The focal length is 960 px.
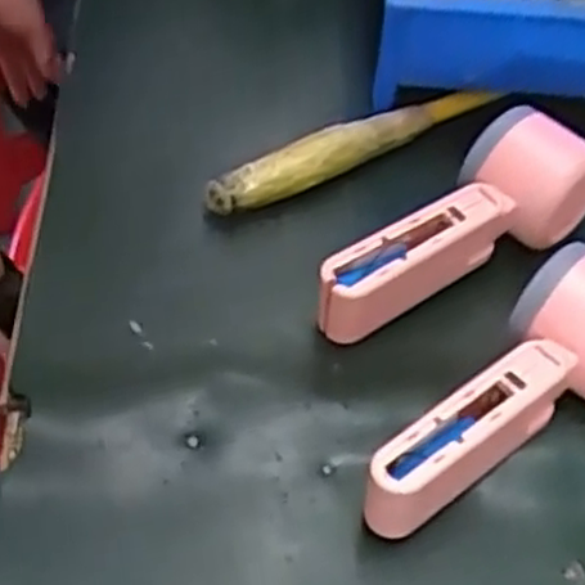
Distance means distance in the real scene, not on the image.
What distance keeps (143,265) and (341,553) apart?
0.18m

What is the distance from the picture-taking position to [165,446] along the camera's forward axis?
0.41 m

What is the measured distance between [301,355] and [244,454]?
63mm

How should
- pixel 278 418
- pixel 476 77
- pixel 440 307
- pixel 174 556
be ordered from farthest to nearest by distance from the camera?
pixel 476 77
pixel 440 307
pixel 278 418
pixel 174 556

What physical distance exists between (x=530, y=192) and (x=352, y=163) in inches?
3.97

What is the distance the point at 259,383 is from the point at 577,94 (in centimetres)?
25.6

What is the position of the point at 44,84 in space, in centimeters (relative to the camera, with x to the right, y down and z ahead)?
(-21.1, -17.7, 81.7)

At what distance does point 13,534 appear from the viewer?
0.37 metres

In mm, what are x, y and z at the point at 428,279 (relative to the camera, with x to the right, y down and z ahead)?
(65, -6, 462)

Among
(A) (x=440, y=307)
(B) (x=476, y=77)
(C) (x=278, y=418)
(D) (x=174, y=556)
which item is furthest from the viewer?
(B) (x=476, y=77)

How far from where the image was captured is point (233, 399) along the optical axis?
438 millimetres

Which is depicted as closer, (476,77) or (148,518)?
(148,518)

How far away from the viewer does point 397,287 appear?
44.9 cm

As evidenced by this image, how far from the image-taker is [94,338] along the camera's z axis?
0.47 m

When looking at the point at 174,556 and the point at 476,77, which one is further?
the point at 476,77

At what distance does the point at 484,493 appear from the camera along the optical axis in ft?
1.32

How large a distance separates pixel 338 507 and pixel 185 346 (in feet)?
0.37

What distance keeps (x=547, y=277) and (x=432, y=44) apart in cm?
15.5

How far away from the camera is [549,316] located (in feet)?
1.37

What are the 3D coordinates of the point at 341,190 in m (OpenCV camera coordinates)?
(0.026, -0.055, 0.525)

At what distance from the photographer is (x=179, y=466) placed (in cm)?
40.7

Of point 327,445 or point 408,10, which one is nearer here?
point 327,445

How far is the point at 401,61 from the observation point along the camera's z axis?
1.727 ft
